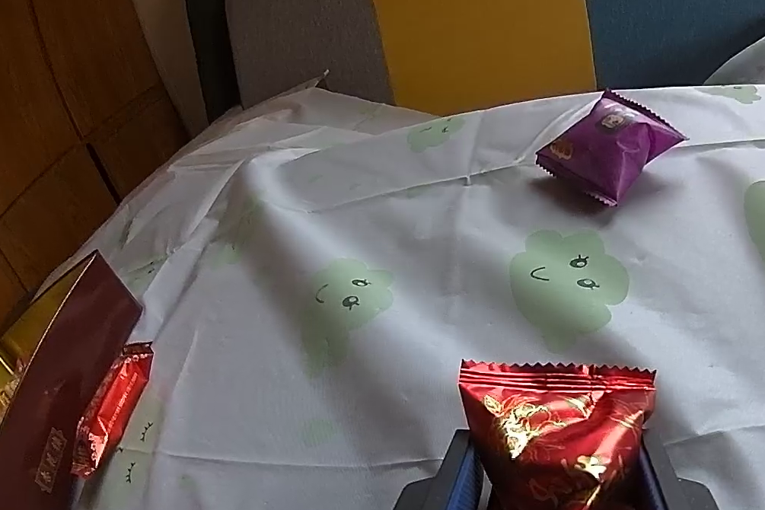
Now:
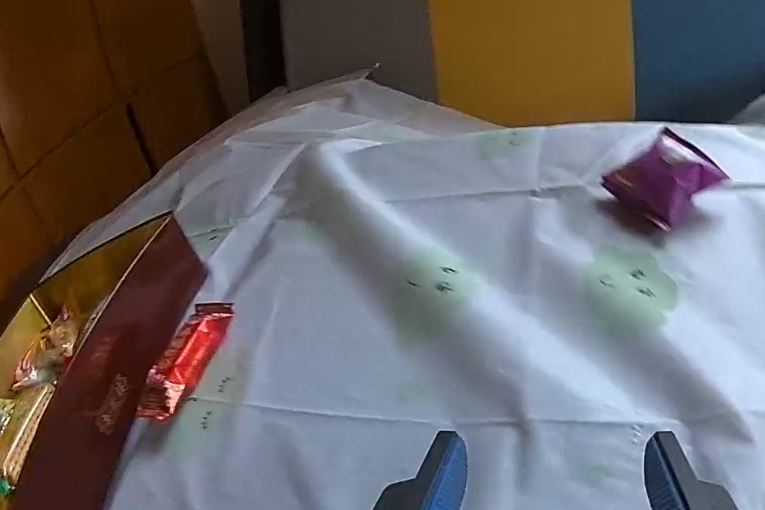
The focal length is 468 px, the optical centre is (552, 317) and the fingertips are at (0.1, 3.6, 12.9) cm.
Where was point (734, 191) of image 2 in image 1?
[693, 153]
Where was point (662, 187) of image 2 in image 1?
[605, 155]
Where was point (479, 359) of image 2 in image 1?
[387, 386]
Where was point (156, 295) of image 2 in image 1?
[92, 339]
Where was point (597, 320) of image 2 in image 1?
[527, 325]
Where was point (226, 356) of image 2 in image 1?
[149, 400]
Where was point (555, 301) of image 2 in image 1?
[478, 306]
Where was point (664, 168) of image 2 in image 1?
[604, 134]
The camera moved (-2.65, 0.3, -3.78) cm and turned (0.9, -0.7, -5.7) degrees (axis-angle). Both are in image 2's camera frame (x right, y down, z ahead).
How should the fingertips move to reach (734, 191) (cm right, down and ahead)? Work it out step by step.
Match in image 1: (693, 153)
Lens distortion: too large to triangulate
Depth by eye ≈ 27.0 cm
Right of the camera ≈ 11.4 cm
Down from the camera ≈ -7.9 cm
From the fingertips = (right, down, depth) - fingertips = (11.4, -7.9, 27.0) - (0.1, 3.6, 12.9) = (11.3, -11.5, 14.1) cm
Between the fingers? no
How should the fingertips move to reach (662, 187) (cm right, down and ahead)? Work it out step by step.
Match in image 1: (605, 155)
Lens distortion: too large to triangulate
Depth by eye ≈ 24.7 cm
Right of the camera ≈ 6.1 cm
Down from the camera ≈ -7.2 cm
From the fingertips = (right, down, depth) - fingertips = (6.1, -7.2, 24.7) - (0.1, 3.6, 12.9) = (6.0, -10.8, 11.8) cm
Between the fingers? no
